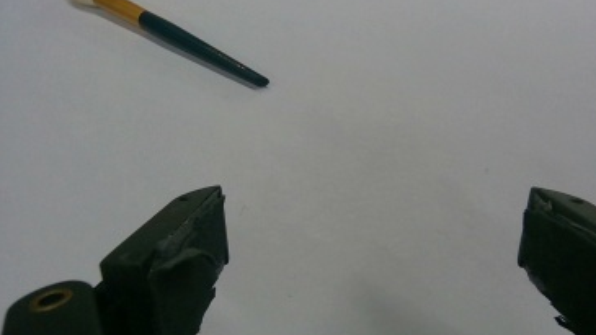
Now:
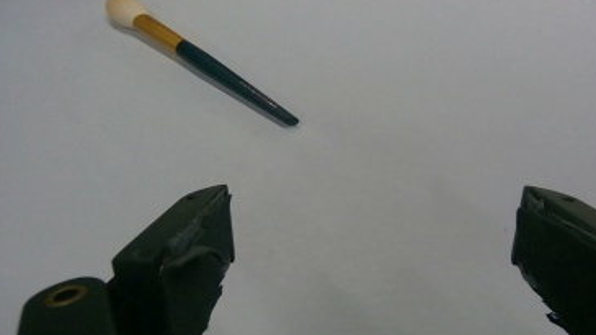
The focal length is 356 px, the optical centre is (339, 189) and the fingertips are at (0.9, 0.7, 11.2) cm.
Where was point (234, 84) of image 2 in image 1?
[200, 50]
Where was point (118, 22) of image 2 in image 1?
[78, 0]
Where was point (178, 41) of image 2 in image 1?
[140, 13]
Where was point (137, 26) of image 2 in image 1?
[97, 2]
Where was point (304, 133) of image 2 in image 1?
[276, 95]
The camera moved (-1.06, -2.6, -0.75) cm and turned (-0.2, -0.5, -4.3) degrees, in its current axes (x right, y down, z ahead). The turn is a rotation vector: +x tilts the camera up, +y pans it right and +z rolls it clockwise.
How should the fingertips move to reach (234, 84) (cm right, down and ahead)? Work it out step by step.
Same point in image 1: (200, 50)
Lens distortion: small
Corrected for the turn = (200, 50) rotated by (0.2, 0.5, 4.3) degrees = (214, 39)
Shift in y = 39 - 84 = -45 px
Pixels from centre = 39 - 189 = -150 px
Depth = (focal length * move down - pixels from centre * move ahead) / shift = (356 * (-2.6) - (-150) * (-0.75)) / (-45) = (-925.6 - 112.5) / (-45) = -1038.1 / (-45) = 23.1 cm
Right of the camera = (x - centre x) * depth / focal length = (234 - 339) * 23.1 / 356 = -6.8 cm
Down from the camera = (y - centre y) * depth / focal length = (84 - 189) * 23.1 / 356 = -6.8 cm
From the fingertips = (right, down, depth) - fingertips = (-6.8, -6.8, 23.1) - (0.9, 0.7, 11.2) = (-7.7, -7.5, 11.9) cm
Between the fingers? no
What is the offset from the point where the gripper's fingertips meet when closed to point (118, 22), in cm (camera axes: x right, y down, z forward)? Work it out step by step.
Same point in image 1: (78, 0)
Lens distortion: small
Corrected for the turn = (78, 0) rotated by (0.2, 0.5, 4.3) degrees = (97, -19)
Shift in y = -19 - 22 = -41 px
Pixels from centre = -19 - 189 = -208 px
Depth = (focal length * move down - pixels from centre * move ahead) / shift = (356 * (-2.6) - (-208) * (-0.75)) / (-41) = (-925.6 - 156) / (-41) = -1081.6 / (-41) = 26.4 cm
Right of the camera ≈ -16.6 cm
Down from the camera ≈ -12.5 cm
From the fingertips = (right, down, depth) - fingertips = (-16.6, -12.5, 26.4) - (0.9, 0.7, 11.2) = (-17.5, -13.2, 15.2) cm
Between the fingers? no
